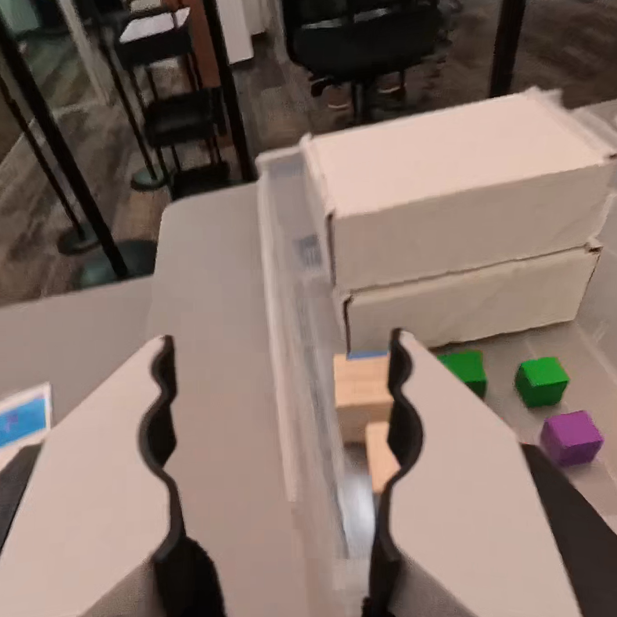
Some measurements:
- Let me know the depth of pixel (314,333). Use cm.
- About 35.9 cm from the camera.
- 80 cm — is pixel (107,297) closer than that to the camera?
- yes
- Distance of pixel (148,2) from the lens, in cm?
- Pixel (148,2) sits about 364.4 cm away.
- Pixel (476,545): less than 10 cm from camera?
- yes
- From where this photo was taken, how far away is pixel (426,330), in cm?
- 31.9 cm.
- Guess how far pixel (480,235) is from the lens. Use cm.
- It's roughly 28.7 cm from the lens.
